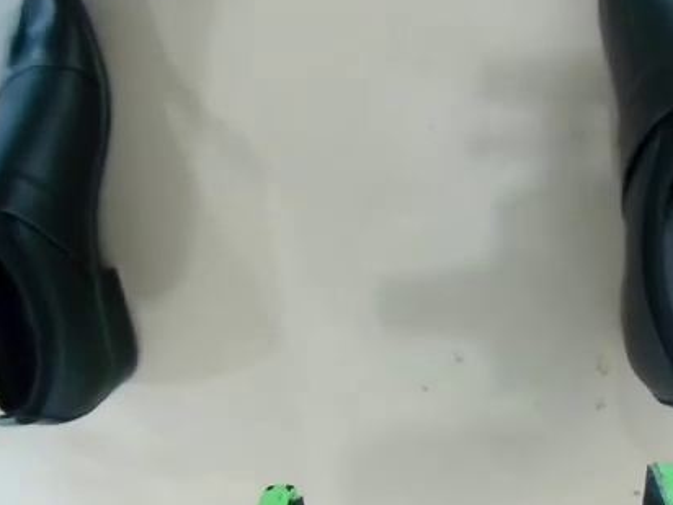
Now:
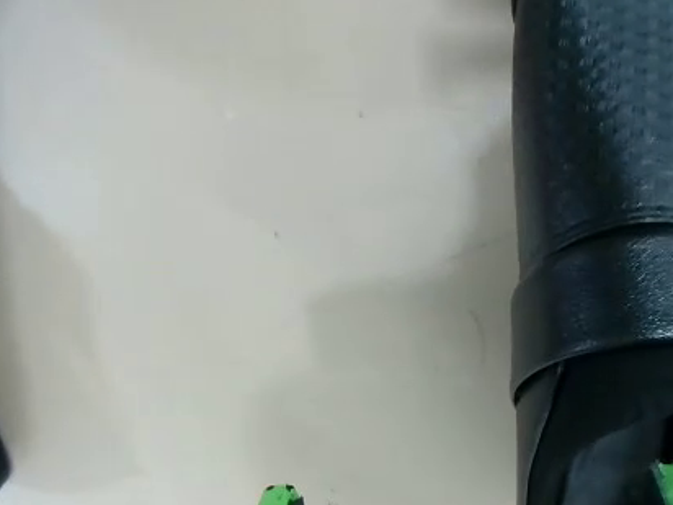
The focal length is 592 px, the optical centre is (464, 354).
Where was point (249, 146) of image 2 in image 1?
[417, 67]
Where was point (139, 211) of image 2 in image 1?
[323, 114]
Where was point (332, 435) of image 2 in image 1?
[464, 287]
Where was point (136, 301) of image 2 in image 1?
[309, 184]
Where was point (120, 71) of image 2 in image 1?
[317, 15]
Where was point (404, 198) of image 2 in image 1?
[527, 102]
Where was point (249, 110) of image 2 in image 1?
[418, 44]
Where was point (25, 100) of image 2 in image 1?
[226, 33]
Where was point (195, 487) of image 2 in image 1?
[333, 353]
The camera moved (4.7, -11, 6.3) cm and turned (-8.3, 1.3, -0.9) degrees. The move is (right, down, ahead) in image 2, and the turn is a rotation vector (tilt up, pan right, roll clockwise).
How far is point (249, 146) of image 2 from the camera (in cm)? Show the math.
In image 1: (417, 67)
Lens distortion: too large to triangulate
Depth ≈ 18.4 cm
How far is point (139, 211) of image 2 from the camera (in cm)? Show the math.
In image 1: (323, 114)
Lens distortion: too large to triangulate
Depth ≈ 19.7 cm
